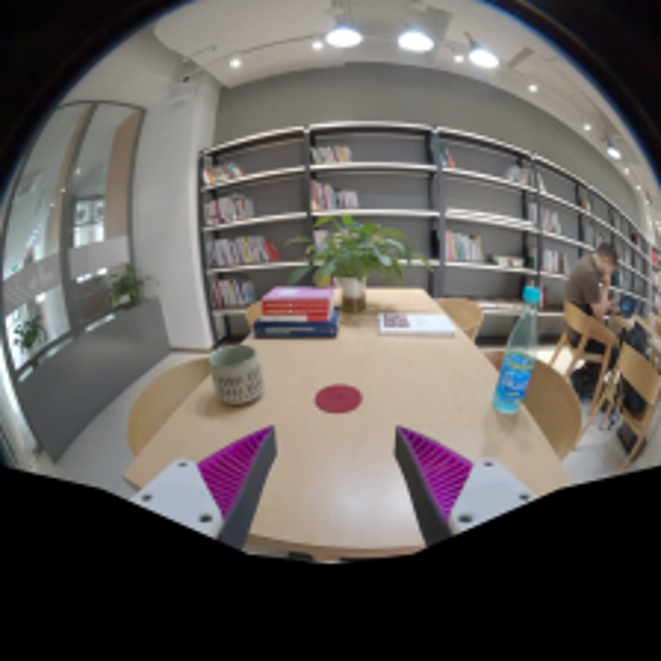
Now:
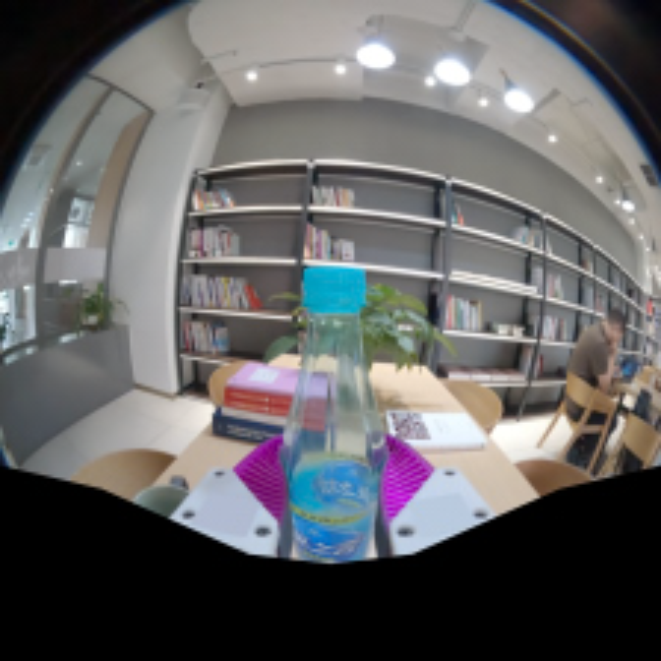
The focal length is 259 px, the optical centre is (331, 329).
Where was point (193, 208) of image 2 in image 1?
[204, 182]
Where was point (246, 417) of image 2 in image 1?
[278, 319]
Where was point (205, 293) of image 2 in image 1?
[227, 254]
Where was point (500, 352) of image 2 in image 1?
[503, 283]
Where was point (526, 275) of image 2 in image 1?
[523, 211]
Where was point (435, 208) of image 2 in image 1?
[427, 154]
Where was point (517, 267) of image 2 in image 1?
[514, 204]
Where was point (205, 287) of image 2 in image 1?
[227, 249]
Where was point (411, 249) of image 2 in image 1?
[410, 192]
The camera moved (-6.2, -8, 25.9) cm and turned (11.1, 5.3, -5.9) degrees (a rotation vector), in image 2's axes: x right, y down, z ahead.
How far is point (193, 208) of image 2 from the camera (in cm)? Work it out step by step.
Match in image 1: (204, 182)
Lens distortion: too large to triangulate
Depth ≈ 182.8 cm
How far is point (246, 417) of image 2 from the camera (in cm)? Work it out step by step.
Match in image 1: (278, 319)
Lens distortion: too large to triangulate
Depth ≈ 47.1 cm
